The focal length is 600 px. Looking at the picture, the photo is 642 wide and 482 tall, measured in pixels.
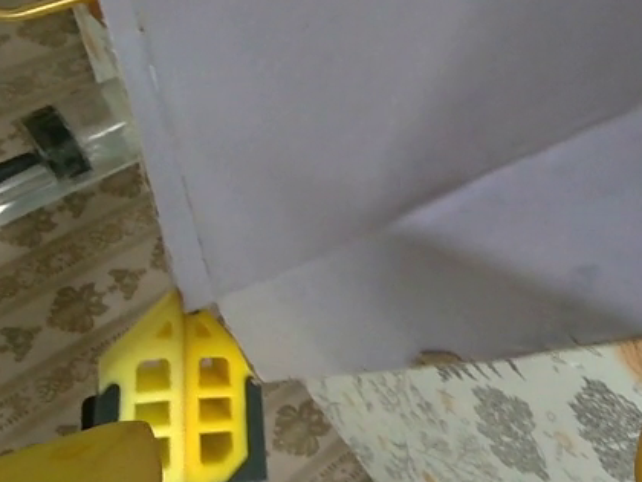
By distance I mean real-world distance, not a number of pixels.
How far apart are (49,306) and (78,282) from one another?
43 millimetres

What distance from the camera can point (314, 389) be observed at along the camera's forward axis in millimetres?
644

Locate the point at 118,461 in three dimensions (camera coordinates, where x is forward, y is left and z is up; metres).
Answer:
(0.087, 0.028, -0.030)

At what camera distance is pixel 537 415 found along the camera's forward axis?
0.900ft

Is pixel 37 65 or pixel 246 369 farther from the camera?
pixel 37 65

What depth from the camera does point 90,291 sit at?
0.792 m

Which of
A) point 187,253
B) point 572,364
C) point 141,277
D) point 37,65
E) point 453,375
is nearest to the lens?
point 187,253

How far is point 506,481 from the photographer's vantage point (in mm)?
344

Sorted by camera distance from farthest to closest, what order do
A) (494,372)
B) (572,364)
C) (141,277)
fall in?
(141,277) → (494,372) → (572,364)

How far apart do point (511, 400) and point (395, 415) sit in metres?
0.178

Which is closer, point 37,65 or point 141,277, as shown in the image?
point 37,65

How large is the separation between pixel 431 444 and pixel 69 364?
49.6 cm

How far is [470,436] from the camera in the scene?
35.6 centimetres

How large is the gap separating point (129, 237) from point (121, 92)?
369mm

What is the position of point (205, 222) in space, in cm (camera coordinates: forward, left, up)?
(17.2, 3.2, 0.5)

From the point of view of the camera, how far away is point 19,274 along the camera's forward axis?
79.4 cm

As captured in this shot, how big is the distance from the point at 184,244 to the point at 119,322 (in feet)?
2.052

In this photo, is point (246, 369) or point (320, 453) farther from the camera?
point (320, 453)

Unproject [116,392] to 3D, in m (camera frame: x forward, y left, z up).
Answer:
(0.192, 0.062, -0.046)

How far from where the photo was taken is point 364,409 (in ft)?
1.695

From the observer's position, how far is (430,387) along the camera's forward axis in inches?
14.46

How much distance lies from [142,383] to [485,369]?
17.2cm

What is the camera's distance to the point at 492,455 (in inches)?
13.43
